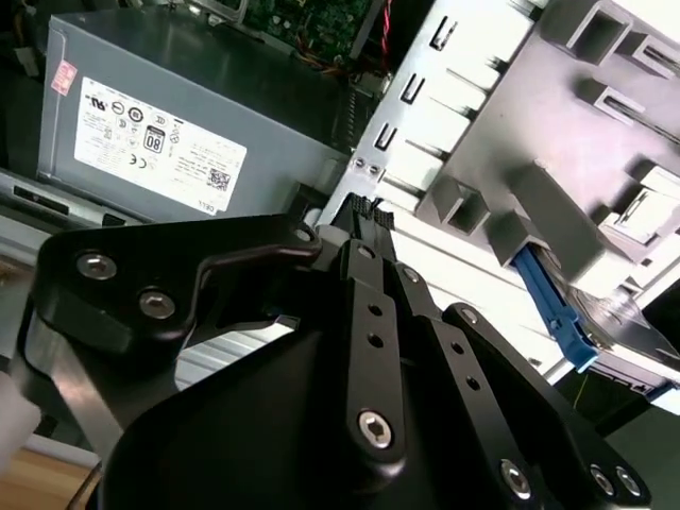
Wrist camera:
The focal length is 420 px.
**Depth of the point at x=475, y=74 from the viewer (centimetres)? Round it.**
Depth: 32 cm.

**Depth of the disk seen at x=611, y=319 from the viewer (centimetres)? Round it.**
Depth: 29 cm.

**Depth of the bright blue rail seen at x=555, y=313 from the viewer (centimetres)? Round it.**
Depth: 29 cm.

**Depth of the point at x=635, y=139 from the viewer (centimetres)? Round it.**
Depth: 33 cm.

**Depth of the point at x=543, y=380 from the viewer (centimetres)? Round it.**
Depth: 10 cm.

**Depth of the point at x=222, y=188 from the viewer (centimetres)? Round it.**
Depth: 21 cm.

